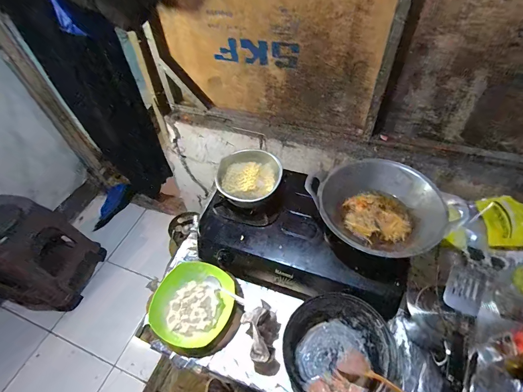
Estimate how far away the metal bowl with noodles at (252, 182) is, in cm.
89.2
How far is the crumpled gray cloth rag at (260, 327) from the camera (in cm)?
72.5
